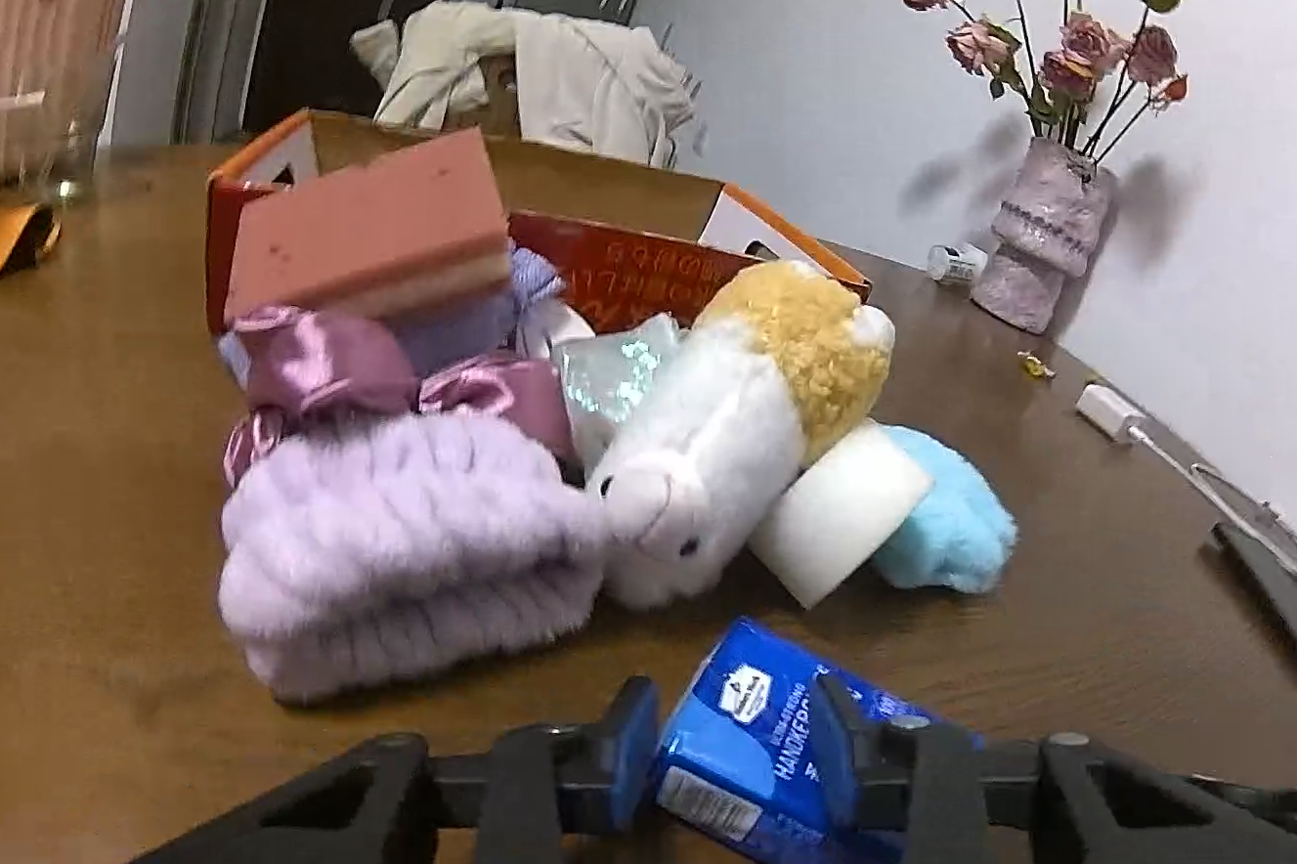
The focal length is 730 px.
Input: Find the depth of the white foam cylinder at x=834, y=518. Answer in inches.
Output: 8 in.
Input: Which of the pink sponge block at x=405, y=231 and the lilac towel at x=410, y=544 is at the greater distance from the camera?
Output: The pink sponge block.
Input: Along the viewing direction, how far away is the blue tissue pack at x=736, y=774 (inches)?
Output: 6 in.
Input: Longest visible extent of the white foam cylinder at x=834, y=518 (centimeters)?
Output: 5 cm.
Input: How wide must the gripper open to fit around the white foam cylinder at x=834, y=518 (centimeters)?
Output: 3 cm.
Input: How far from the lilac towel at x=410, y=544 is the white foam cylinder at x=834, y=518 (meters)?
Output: 0.12 m.
